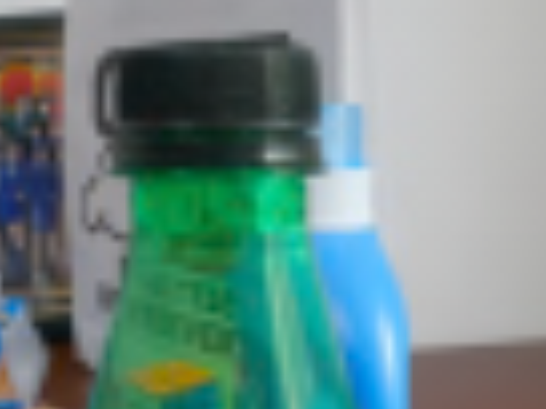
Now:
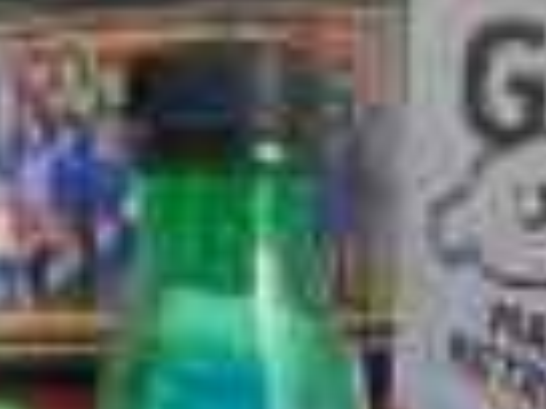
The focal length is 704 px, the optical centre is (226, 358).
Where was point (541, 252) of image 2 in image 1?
hidden
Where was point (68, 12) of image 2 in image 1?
out of view
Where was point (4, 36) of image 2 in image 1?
out of view
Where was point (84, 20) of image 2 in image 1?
out of view
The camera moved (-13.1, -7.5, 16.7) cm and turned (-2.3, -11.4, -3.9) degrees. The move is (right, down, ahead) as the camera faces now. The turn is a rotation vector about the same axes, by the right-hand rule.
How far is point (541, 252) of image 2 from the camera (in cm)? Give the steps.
Match in image 1: hidden, so can't triangulate
Depth ≈ 37.5 cm
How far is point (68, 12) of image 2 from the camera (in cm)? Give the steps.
Match in image 1: out of view, so can't triangulate
Depth ≈ 53.4 cm
